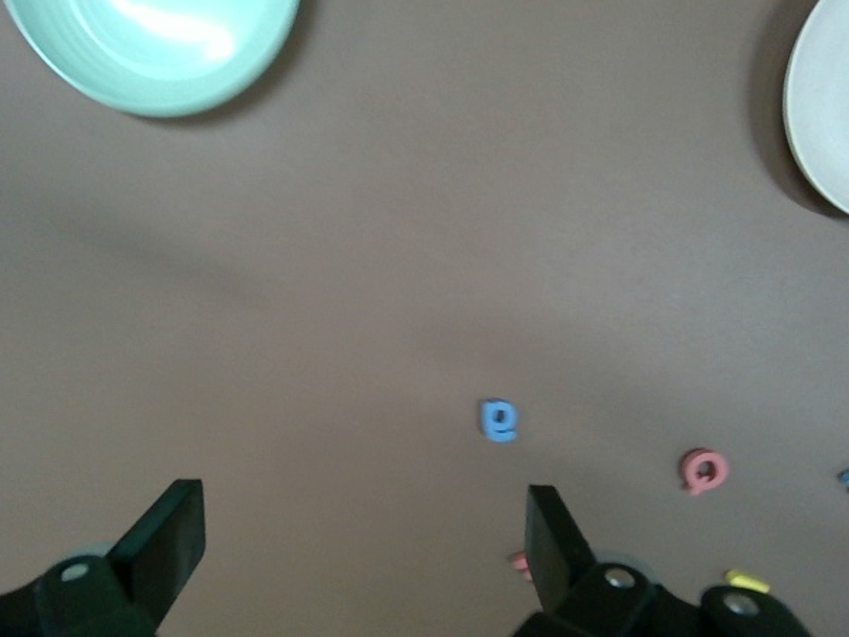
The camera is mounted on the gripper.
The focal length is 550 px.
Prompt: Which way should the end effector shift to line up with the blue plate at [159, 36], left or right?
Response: That's left.

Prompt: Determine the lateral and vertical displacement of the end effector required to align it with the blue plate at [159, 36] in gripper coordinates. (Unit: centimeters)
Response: Move the gripper 15.8 centimeters left and 22.8 centimeters up.

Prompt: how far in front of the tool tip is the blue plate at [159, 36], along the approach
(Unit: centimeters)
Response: Looks like 23.5 centimeters.

